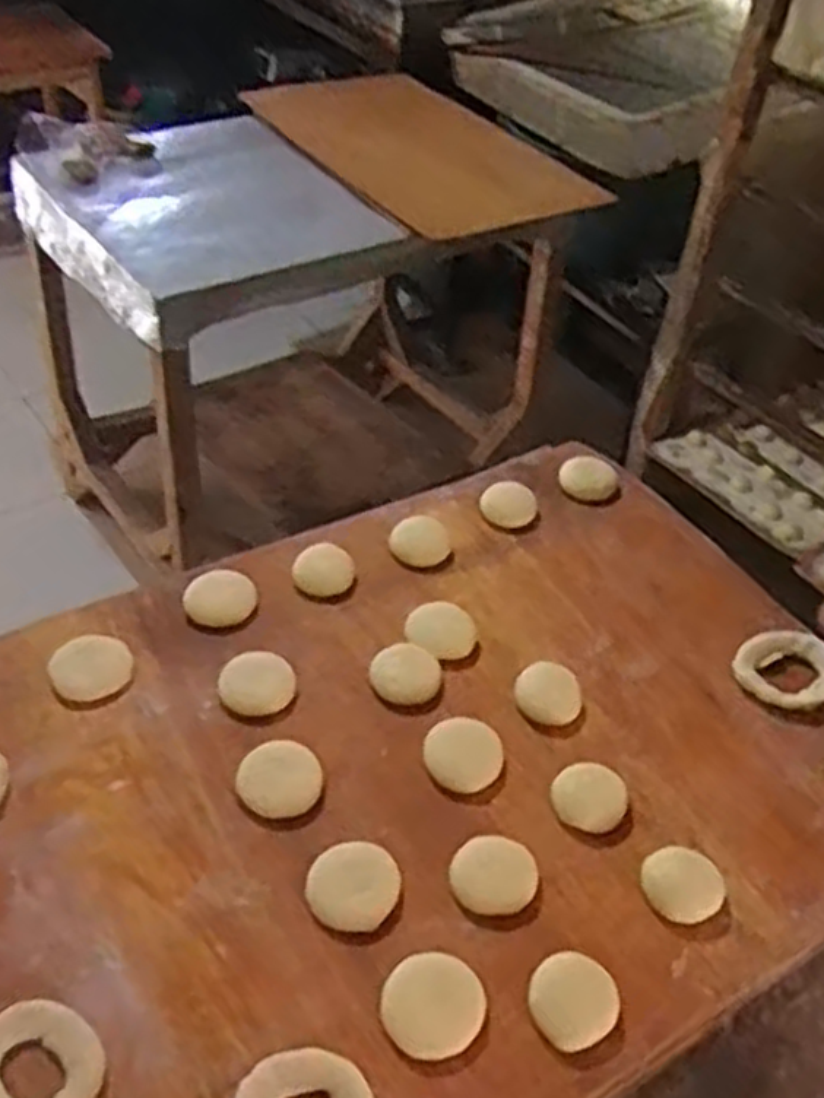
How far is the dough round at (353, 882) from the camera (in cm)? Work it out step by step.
Edges: (304, 889), (402, 889)
Actual size ≈ 5.3 cm
Apparent size = 402 - 304 = 98 px
Focal length ≈ 1030 px
Depth = focal length * actual size / apparent size = 1030 * 5.3 / 98 = 55.7 cm
